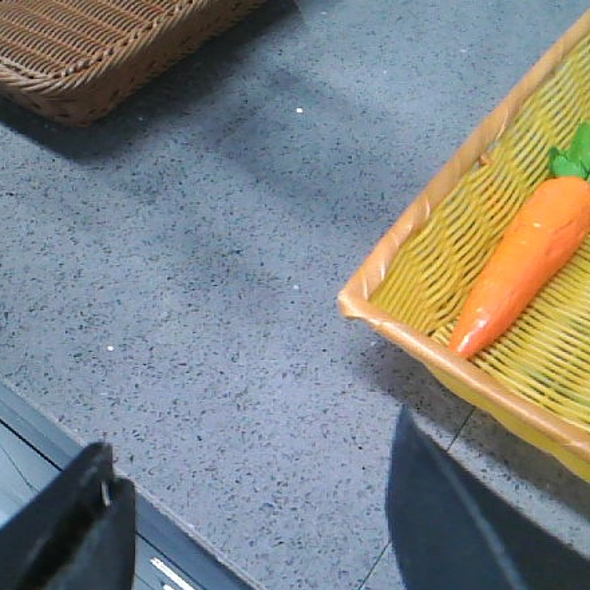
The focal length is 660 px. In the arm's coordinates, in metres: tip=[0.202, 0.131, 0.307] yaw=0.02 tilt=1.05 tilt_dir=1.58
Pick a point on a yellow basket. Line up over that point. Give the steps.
Yellow basket: pixel (578, 380)
Spot straight below the gripper: below the image
Error right in the image ≈ 0.168 m
Error up in the image ≈ 0.138 m
Image right, in the arm's axes = (cos(yaw), sin(yaw)) = (cos(0.02), sin(0.02)) = (1.000, 0.020)
Image up, in the arm's axes = (-sin(yaw), cos(yaw)) = (-0.020, 1.000)
Move = error right × image right + error up × image up = 0.168 × (1.000, 0.020) + 0.138 × (-0.020, 1.000) = (0.165, 0.141) m
Goal = tip + move = (0.202, 0.131) + (0.165, 0.141) = (0.367, 0.272) m
Length of the move = √(0.165² + 0.141²) = 0.217 m
Lined up already (within 0.02 m)? 0.217 ≥ 0.02, so no
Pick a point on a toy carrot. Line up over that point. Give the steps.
Toy carrot: pixel (551, 224)
Spot straight below the gripper: below the image
Error right in the image ≈ 0.164 m
Error up in the image ≈ 0.214 m
Image right, in the arm's axes = (cos(yaw), sin(yaw)) = (cos(0.02), sin(0.02)) = (1.000, 0.020)
Image up, in the arm's axes = (-sin(yaw), cos(yaw)) = (-0.020, 1.000)
Move = error right × image right + error up × image up = 0.164 × (1.000, 0.020) + 0.214 × (-0.020, 1.000) = (0.160, 0.217) m
Goal = tip + move = (0.202, 0.131) + (0.160, 0.217) = (0.362, 0.348) m
Length of the move = √(0.160² + 0.217²) = 0.270 m
Lined up already (within 0.02 m)? 0.270 ≥ 0.02, so no
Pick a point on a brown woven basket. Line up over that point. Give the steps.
Brown woven basket: pixel (115, 47)
Spot straight below the gripper: below the image
Error right in the image ≈ -0.084 m
Error up in the image ≈ 0.355 m
Image right, in the arm's axes = (cos(yaw), sin(yaw)) = (cos(0.02), sin(0.02)) = (1.000, 0.020)
Image up, in the arm's axes = (-sin(yaw), cos(yaw)) = (-0.020, 1.000)
Move = error right × image right + error up × image up = -0.084 × (1.000, 0.020) + 0.355 × (-0.020, 1.000) = (-0.091, 0.353) m
Goal = tip + move = (0.202, 0.131) + (-0.091, 0.353) = (0.111, 0.484) m
Length of the move = √((-0.091)² + 0.353²) = 0.365 m
Lined up already (within 0.02 m)? 0.365 ≥ 0.02, so no
